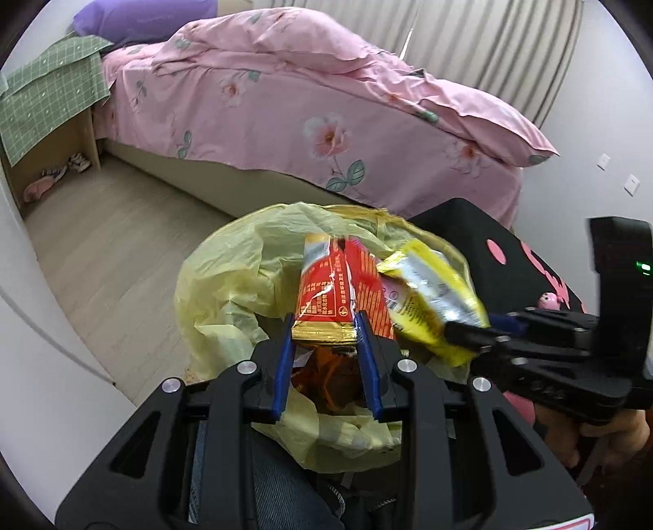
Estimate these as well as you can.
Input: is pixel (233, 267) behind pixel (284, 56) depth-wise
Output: Nope
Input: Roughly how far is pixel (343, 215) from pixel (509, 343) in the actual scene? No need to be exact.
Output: 19 cm
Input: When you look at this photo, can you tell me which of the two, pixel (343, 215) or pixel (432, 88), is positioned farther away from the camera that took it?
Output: Pixel (432, 88)
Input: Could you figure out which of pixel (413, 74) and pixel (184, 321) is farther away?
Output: Pixel (413, 74)
